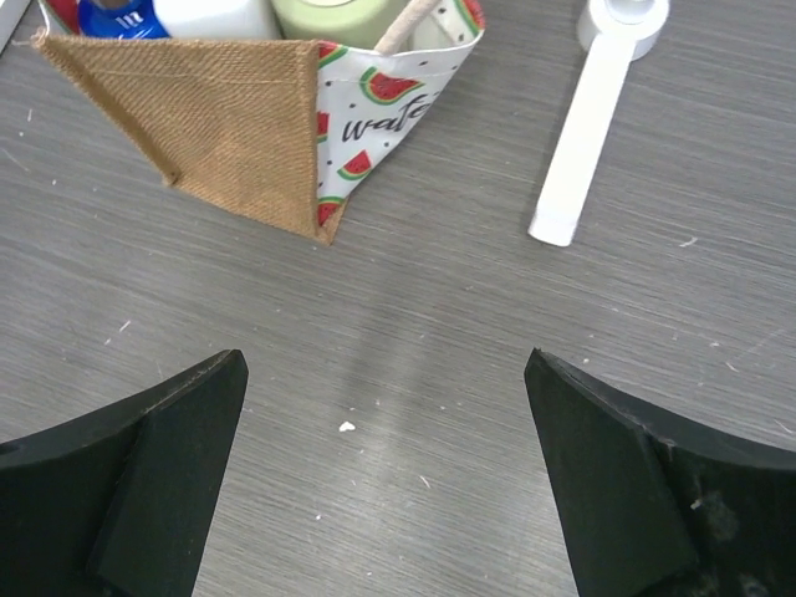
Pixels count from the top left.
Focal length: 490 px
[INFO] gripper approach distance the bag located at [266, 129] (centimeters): 18.3
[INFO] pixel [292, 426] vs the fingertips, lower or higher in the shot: lower
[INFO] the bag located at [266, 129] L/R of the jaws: left
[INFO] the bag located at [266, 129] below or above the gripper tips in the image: above
